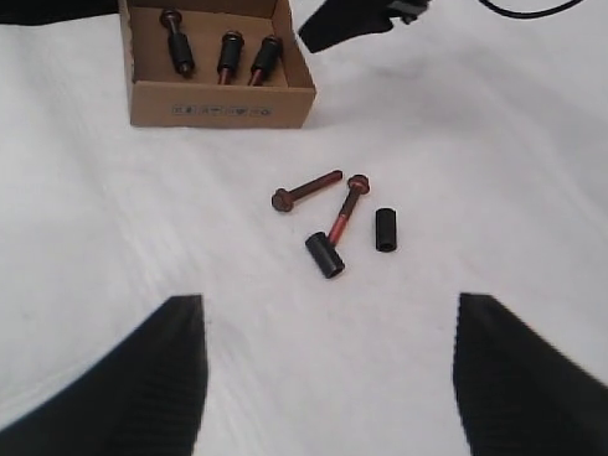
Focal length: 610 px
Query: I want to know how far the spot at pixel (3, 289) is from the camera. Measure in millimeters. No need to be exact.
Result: Its depth is about 421 millimeters.
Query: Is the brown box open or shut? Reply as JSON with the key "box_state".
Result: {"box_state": "open"}
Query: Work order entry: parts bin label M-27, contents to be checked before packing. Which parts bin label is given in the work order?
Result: The parts bin label is M-27.
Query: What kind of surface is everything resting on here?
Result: Everything rests on a white, slightly wrinkled surface that looks like cloth.
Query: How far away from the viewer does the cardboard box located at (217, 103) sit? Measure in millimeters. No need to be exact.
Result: Somewhere near 496 millimeters.
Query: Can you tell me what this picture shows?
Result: Two reddish-brown bolt-like pieces and two short black cylinders lie on a white surface, near an open brown box with similar pieces inside, with part of a black object at the top and dark blurred shapes at the lower edges.
